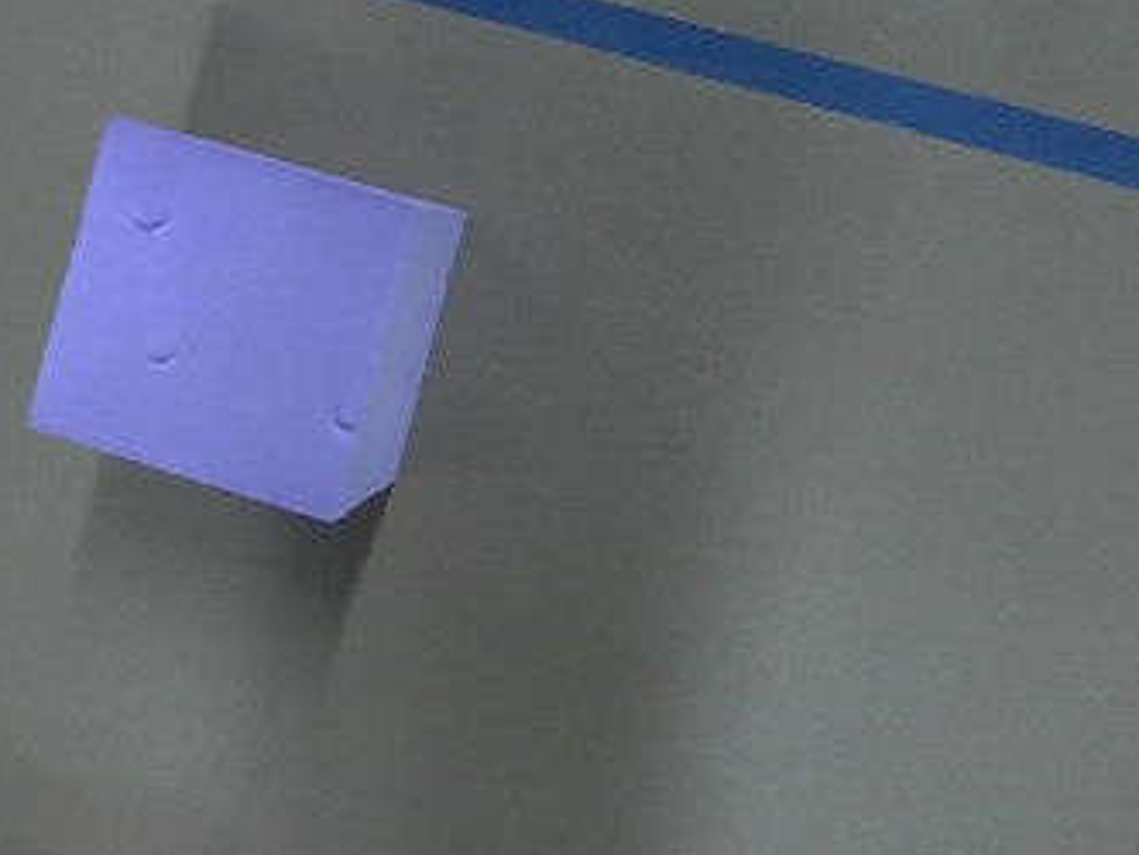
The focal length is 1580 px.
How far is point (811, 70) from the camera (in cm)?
32.9
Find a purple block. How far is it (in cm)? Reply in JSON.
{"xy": [252, 303], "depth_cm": 28.9}
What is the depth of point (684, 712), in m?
0.336
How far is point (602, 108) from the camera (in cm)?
33.7
